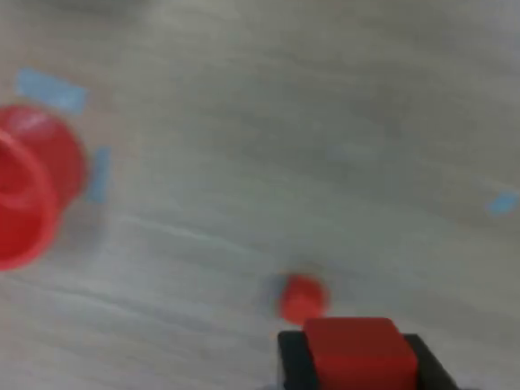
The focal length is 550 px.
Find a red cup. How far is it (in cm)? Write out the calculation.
Pixel: (10, 163)
Edge pixels: (20, 105), (20, 266)
Size in the image = 266 − 105 = 161 px
True size ≈ 10.7 cm
Depth = focal length × true size / size in the image = 550 × 10.7 / 161 = 36.6 cm
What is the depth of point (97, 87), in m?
0.364
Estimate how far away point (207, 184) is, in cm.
38.1
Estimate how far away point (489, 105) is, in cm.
34.5
